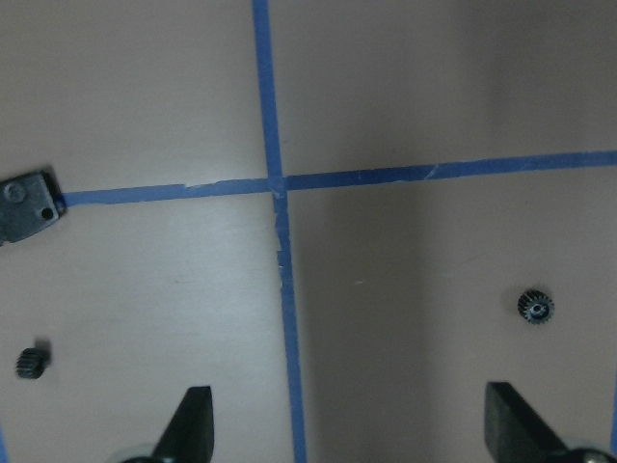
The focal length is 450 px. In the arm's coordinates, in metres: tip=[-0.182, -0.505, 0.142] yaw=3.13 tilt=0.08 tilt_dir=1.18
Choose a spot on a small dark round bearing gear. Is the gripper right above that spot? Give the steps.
Small dark round bearing gear: at (536, 308)
Spot straight below the gripper: (336, 271)
Gap right in the picture ≈ 0.139 m
Gap up in the picture ≈ -0.027 m
Picture right, in the arm's axes = (cos(yaw), sin(yaw)) = (cos(3.13), sin(3.13)) = (-1.000, 0.012)
Picture up, in the arm's axes = (-sin(yaw), cos(yaw)) = (-0.012, -1.000)
Move = gap right · picture right + gap up · picture up = 0.139 · (-1.000, 0.012) + (-0.027) · (-0.012, -1.000) = (-0.139, 0.029) m
New position = tip + move = (-0.182, -0.505) + (-0.139, 0.029) = (-0.321, -0.476) m
Distance to move = √((-0.139)² + 0.029²) = 0.142 m
Lined up (within 0.02 m)? 0.142 ≥ 0.02, so no
